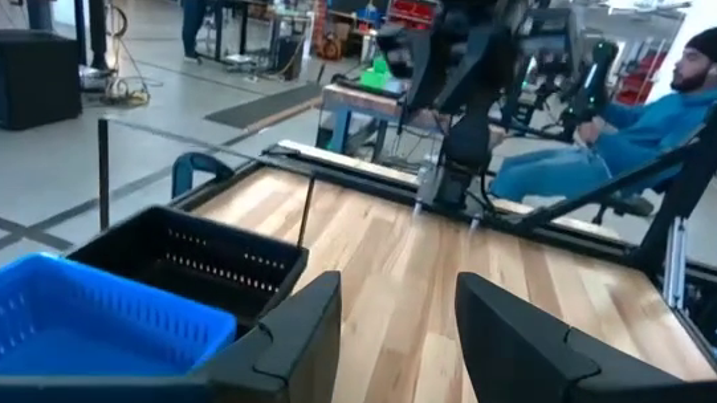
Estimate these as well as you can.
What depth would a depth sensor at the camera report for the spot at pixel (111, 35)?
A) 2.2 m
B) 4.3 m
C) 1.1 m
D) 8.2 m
B
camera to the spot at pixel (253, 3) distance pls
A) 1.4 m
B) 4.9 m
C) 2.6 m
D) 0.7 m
B
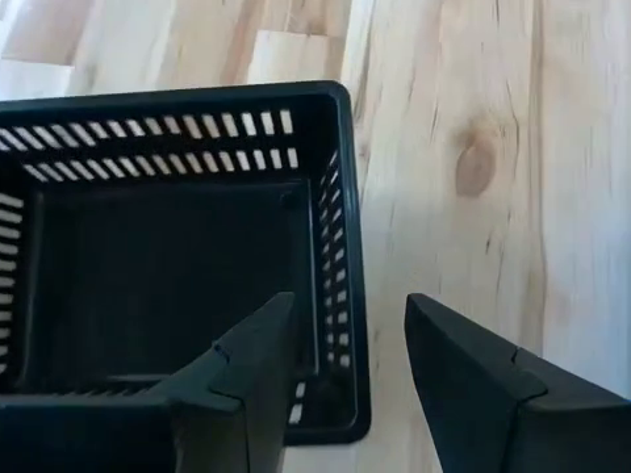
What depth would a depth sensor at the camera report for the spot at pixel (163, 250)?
0.2 m
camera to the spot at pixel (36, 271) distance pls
0.2 m
